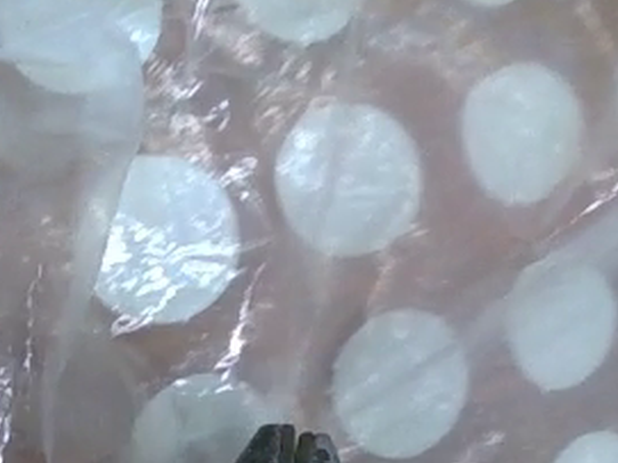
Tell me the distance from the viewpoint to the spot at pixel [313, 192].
about 17.2 cm
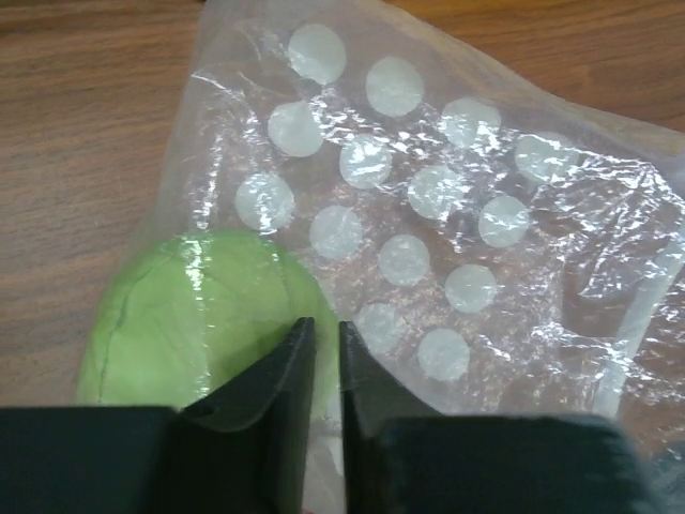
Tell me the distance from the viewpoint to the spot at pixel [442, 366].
about 24.4 cm
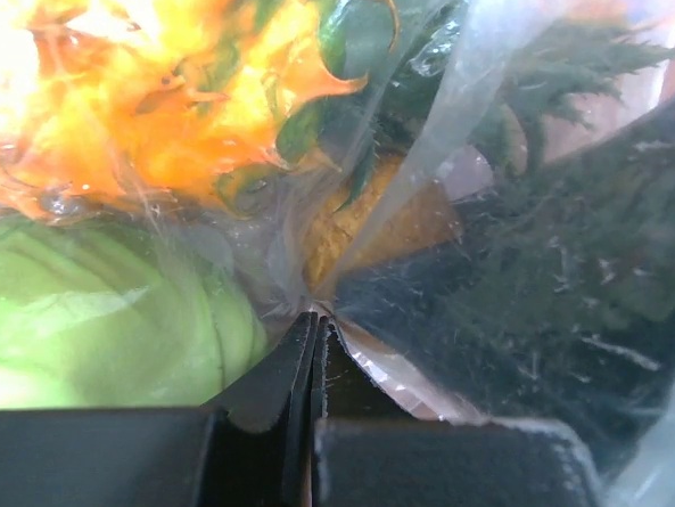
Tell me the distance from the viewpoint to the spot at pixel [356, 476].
about 3.1 cm
